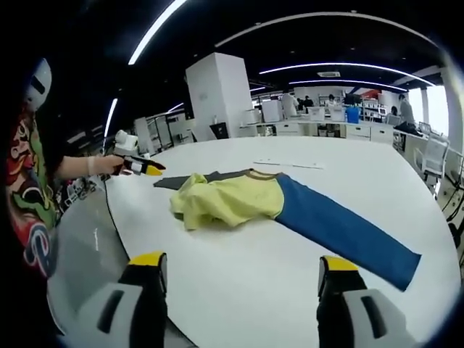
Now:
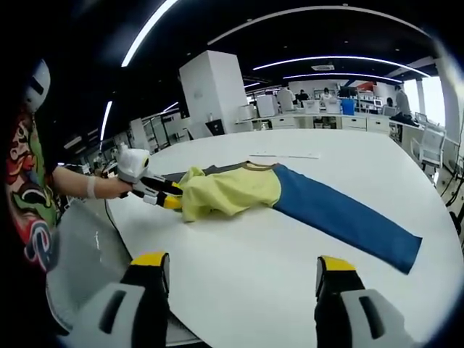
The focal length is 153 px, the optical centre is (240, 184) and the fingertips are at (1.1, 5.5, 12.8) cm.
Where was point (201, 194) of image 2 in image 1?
[203, 203]
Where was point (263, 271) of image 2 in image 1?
[262, 283]
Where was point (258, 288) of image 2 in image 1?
[257, 299]
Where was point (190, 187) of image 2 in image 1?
[192, 195]
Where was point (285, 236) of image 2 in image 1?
[286, 250]
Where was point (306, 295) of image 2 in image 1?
[304, 307]
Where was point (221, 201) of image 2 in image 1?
[223, 211]
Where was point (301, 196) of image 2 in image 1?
[304, 208]
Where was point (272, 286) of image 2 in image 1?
[271, 298]
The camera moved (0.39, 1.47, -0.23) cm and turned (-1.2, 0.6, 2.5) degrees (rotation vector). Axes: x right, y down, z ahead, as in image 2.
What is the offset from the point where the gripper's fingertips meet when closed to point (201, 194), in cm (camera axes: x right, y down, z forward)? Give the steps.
In image 1: (203, 203)
Lens distortion: small
Without the rotation = (203, 203) rotated by (1.2, -0.6, -2.5) degrees = (202, 201)
Parallax in y = 201 - 194 = 7 px, too small to triangulate
Estimated depth ≈ 32.0 cm
Right of the camera = (x - centre x) × depth / focal length = (201 - 240) × 32.0 / 153 = -8.2 cm
Down from the camera = (y - centre y) × depth / focal length = (194 - 184) × 32.0 / 153 = 2.1 cm
From the fingertips = (right, down, depth) - fingertips = (-8.2, 2.1, 32.0) - (1.1, 5.5, 12.8) = (-9.3, -3.4, 19.2) cm
Between the fingers? no
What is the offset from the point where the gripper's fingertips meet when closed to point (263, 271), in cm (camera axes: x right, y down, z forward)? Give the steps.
In image 1: (262, 283)
Lens distortion: too large to triangulate
Estimated depth ≈ 19.0 cm
Right of the camera ≈ 3.3 cm
Down from the camera ≈ 12.3 cm
From the fingertips = (right, down, depth) - fingertips = (3.3, 12.3, 19.0) - (1.1, 5.5, 12.8) = (2.2, 6.8, 6.2) cm
Between the fingers? no
